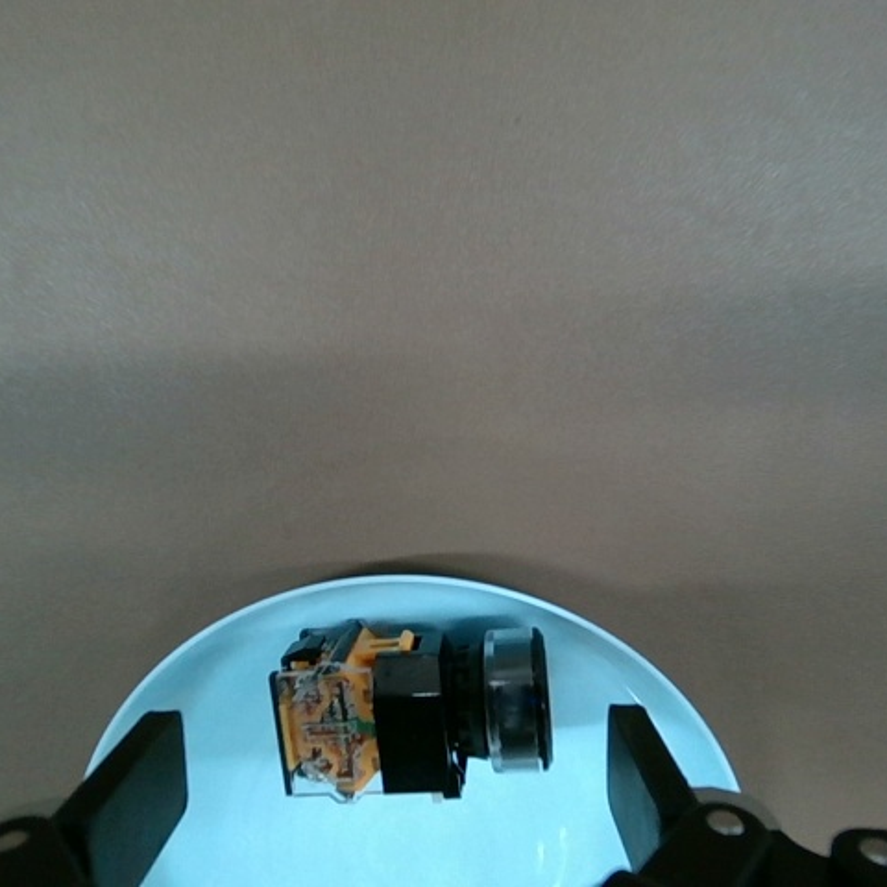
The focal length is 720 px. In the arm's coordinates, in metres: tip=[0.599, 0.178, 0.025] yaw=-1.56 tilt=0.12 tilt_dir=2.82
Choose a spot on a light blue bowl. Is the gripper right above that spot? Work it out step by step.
Light blue bowl: pixel (520, 830)
Spot straight below the gripper: (402, 711)
Offset right in the image ~ 0.029 m
Offset up in the image ~ -0.056 m
Image right, in the arm's axes = (cos(yaw), sin(yaw)) = (cos(-1.56), sin(-1.56)) = (0.011, -1.000)
Image up, in the arm's axes = (-sin(yaw), cos(yaw)) = (1.000, 0.011)
Move = offset right * image right + offset up * image up = 0.029 * (0.011, -1.000) + (-0.056) * (1.000, 0.011) = (-0.056, -0.030) m
New position = tip + move = (0.599, 0.178) + (-0.056, -0.030) = (0.543, 0.148) m
Distance to move = sqrt((-0.056)**2 + (-0.030)**2) = 0.064 m
Lined up (within 0.02 m)? 0.064 >= 0.02, so no
